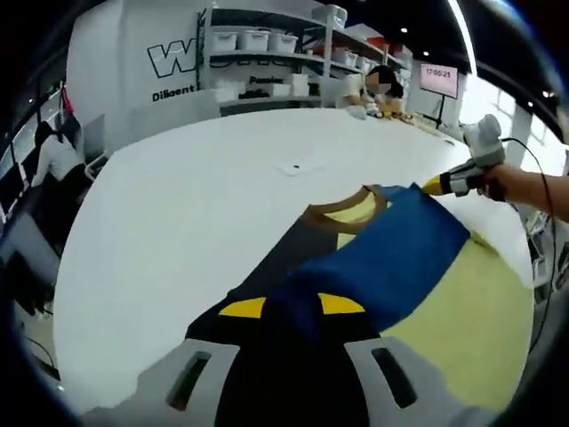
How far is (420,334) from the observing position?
4.50 inches

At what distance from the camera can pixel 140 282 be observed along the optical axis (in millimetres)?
144

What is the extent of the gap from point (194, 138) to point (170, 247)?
1.423 ft

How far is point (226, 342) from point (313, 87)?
3078 millimetres

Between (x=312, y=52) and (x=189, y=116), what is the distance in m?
2.10

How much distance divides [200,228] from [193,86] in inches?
93.78

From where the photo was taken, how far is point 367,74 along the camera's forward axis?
3.568 feet

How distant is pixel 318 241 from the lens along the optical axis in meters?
0.20

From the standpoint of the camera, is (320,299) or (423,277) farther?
(423,277)

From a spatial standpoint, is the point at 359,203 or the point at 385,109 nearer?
the point at 359,203

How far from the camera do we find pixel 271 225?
22.2 cm

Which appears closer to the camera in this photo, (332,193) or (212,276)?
(212,276)

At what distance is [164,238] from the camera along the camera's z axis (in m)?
0.19

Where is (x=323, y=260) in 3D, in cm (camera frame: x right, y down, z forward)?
(3.3, 4.5, 17.8)

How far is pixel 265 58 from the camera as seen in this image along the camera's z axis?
1949 mm

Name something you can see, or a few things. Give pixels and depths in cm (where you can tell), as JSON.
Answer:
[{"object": "pale yellow sheet", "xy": [462, 320]}, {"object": "brown collar", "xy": [348, 212], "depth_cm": 24.1}, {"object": "blue garment", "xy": [391, 253], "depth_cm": 18.4}, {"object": "white table", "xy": [196, 205], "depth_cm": 24.6}]

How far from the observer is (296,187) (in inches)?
11.30

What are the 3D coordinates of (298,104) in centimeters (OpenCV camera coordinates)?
(14.2, -163.5, 249.6)
